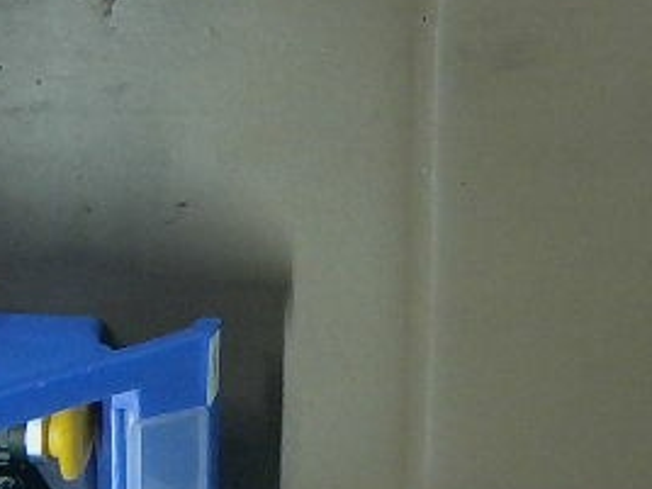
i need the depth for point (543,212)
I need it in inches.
That's 17.2 in.
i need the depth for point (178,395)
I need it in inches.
That's 15.8 in.
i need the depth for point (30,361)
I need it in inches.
That's 16.5 in.
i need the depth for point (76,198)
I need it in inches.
That's 17.5 in.
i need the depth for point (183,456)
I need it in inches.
That's 16.2 in.
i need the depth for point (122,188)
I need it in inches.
That's 17.4 in.
